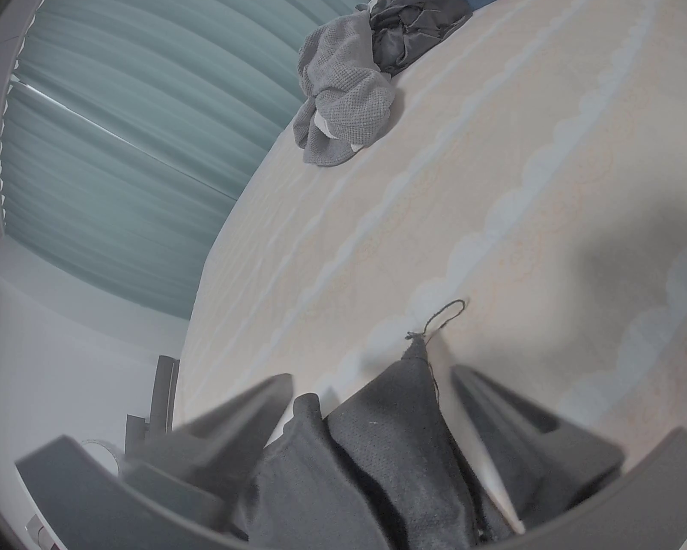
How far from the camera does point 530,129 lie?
78 millimetres

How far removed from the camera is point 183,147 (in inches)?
43.28

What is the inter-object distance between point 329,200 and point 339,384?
0.554 ft

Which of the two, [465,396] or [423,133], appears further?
[423,133]

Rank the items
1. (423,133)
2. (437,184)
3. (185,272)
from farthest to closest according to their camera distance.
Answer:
(185,272)
(423,133)
(437,184)

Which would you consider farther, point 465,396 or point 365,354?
point 365,354

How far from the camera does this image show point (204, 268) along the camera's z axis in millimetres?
1183

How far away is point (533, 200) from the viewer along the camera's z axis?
0.238 feet

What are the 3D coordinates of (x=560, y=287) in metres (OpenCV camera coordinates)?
(0.077, 0.006, 0.058)

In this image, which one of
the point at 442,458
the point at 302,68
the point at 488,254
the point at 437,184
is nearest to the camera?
the point at 442,458

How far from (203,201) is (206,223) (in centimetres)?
18.7

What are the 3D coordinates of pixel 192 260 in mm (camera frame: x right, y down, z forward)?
(-1297, -106, 1716)

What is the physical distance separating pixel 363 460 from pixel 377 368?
4.5 centimetres

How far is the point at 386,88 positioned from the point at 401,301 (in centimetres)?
20.2

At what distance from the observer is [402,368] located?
0.289 ft

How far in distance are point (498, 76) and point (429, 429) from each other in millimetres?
219

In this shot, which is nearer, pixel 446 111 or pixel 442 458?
pixel 442 458

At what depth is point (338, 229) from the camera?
0.605 ft

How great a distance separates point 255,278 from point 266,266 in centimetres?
3.9

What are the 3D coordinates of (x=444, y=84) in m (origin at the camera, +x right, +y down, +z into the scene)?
(0.086, -0.169, 0.144)

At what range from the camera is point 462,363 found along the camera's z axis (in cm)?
7.9

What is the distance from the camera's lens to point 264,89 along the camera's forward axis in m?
1.00

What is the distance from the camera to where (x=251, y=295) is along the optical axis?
0.31m
